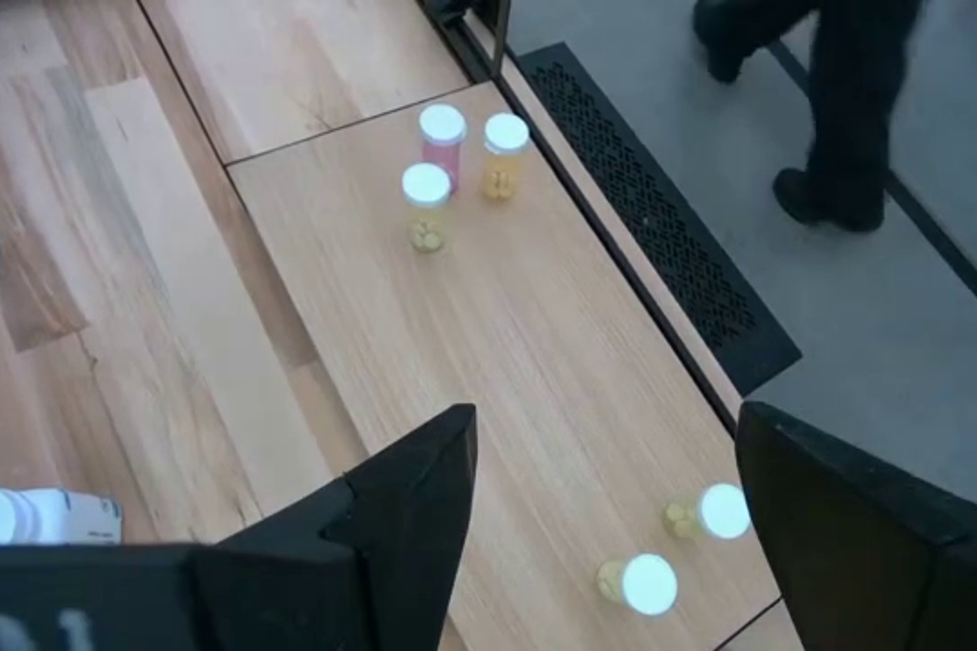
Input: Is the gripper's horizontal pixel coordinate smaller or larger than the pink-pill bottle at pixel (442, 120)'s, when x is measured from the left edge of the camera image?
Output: larger
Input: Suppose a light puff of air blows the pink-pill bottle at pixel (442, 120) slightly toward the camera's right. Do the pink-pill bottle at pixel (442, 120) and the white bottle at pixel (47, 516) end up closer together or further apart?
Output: further apart
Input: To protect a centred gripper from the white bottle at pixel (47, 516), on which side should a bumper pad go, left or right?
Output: left
